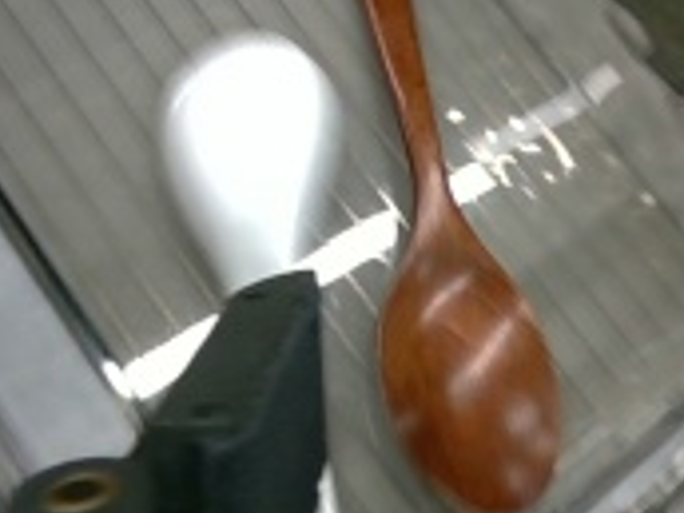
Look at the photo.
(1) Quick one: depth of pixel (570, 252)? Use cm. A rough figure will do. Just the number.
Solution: 23
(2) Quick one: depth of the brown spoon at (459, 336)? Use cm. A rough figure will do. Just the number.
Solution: 19
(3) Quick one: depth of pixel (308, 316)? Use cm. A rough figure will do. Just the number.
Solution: 9
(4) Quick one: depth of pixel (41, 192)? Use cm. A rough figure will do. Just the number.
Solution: 21
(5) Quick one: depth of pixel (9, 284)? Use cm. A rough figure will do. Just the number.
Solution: 21
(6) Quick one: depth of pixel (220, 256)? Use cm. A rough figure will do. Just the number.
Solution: 21
